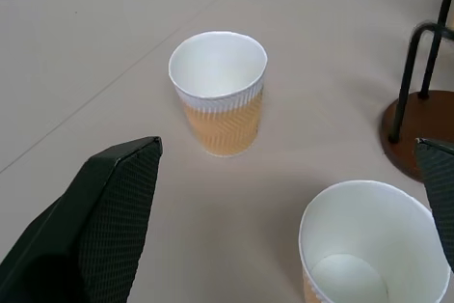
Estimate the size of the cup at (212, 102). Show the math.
True size ~ 9.6 cm
Edge pixels: (207, 150), (221, 31)
Size in pixels = sqrt((221 - 207)**2 + (150 - 31)**2) = 120 px
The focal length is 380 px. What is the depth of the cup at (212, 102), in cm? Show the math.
Distance = focal length * true size / size in pixels = 380 * 9.6 / 120 = 30.4 cm
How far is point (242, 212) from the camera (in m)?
0.29
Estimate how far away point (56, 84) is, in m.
0.40
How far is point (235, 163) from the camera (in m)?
0.32
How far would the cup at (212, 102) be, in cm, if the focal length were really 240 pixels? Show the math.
Distance = focal length * true size / size in pixels = 240 * 9.6 / 120 = 19.2 cm
